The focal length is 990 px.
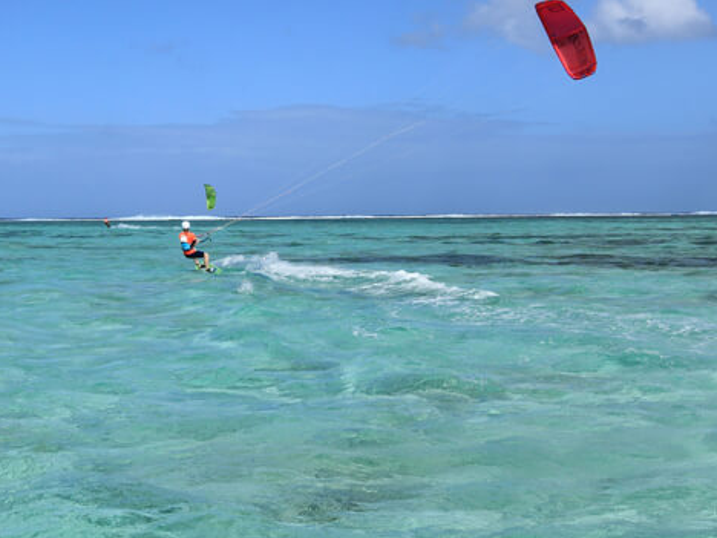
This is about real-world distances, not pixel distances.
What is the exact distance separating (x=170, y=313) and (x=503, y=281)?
14122 millimetres

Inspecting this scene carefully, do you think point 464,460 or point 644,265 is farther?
point 644,265

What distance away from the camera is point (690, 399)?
1368cm

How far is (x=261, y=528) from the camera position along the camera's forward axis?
7.95 metres

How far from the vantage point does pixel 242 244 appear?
68594mm

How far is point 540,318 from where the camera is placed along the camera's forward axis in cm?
2267

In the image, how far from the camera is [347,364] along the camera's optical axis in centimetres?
1618

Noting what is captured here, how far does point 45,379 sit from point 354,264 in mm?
30476

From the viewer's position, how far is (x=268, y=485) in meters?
9.17

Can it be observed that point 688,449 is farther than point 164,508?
Yes

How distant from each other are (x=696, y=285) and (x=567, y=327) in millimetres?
12563

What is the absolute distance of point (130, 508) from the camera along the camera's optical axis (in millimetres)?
8340

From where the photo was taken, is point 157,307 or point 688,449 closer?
point 688,449

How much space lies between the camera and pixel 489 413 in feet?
41.3

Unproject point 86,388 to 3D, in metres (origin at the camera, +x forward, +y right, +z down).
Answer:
(13.80, -3.85, 1.71)

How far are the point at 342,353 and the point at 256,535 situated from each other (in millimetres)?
9608

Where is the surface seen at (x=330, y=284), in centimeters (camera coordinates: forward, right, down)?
(3313, -99, 50)

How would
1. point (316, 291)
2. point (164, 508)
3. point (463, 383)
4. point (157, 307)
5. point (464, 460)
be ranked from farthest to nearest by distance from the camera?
point (316, 291) → point (157, 307) → point (463, 383) → point (464, 460) → point (164, 508)

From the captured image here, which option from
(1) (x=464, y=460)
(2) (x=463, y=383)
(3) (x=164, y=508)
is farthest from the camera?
(2) (x=463, y=383)

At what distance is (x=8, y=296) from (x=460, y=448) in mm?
20154

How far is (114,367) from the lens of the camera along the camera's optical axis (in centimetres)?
1571

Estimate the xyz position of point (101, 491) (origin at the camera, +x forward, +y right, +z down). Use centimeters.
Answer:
(880, -230, 199)

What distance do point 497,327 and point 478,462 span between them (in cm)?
1090
